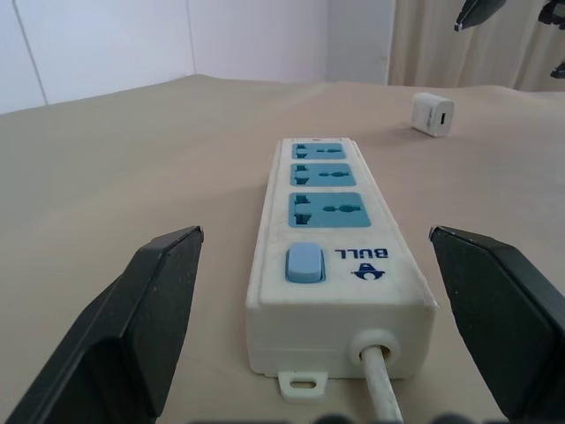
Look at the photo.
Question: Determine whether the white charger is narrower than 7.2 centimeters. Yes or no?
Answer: yes

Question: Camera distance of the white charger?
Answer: about 33.7 centimeters

